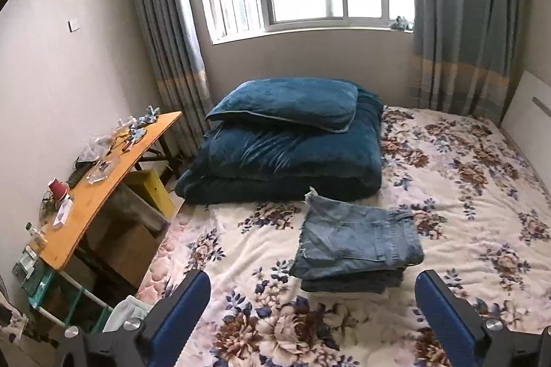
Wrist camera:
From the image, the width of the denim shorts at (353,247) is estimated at 32.5 cm.
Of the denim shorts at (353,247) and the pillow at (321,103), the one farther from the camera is the pillow.
